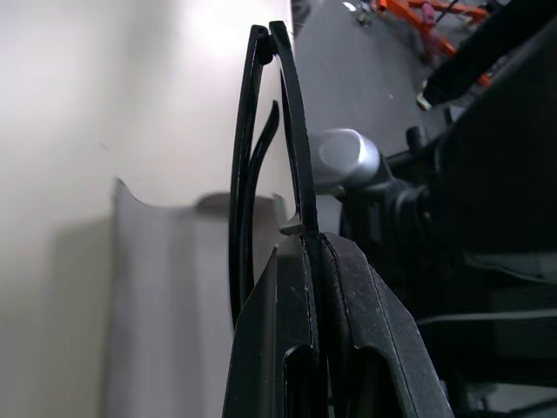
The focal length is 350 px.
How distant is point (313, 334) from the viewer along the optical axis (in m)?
0.06

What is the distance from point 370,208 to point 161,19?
286 mm

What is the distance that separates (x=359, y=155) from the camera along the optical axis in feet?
1.47

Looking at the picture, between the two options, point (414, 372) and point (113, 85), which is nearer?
point (414, 372)

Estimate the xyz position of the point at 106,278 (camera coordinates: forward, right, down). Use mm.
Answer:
(183, -91, 35)

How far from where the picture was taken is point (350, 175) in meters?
0.45

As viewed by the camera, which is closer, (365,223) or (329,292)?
(329,292)

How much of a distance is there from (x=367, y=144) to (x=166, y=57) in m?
0.29

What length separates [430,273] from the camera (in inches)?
14.38

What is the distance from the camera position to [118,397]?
167 millimetres

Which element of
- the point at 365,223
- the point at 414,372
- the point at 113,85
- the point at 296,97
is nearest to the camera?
the point at 414,372

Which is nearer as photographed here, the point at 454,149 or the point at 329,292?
the point at 329,292

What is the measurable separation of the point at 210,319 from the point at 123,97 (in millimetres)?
153

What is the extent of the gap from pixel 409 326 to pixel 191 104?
225mm

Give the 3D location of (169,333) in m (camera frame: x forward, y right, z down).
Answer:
(0.188, -0.059, 0.067)

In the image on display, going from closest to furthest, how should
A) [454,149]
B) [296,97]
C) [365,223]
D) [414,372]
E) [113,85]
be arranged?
1. [414,372]
2. [296,97]
3. [113,85]
4. [454,149]
5. [365,223]

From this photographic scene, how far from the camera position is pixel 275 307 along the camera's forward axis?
65 mm

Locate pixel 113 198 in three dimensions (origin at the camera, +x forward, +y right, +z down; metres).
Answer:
(0.197, -0.095, -0.008)

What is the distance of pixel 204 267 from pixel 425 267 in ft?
0.84

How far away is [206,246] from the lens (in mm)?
215

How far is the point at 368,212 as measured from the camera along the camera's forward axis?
1.321 feet

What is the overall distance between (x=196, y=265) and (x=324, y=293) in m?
0.15

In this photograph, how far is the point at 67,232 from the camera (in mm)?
181
